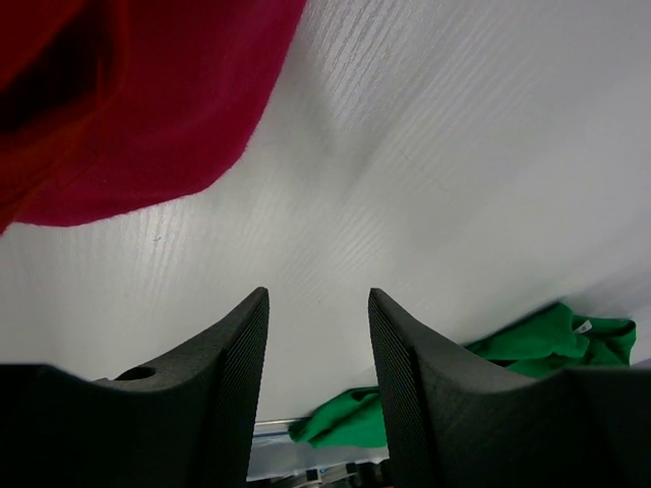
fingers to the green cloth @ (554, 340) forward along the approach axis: 2.6 inches
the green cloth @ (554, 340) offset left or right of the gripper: right by 7.6 inches
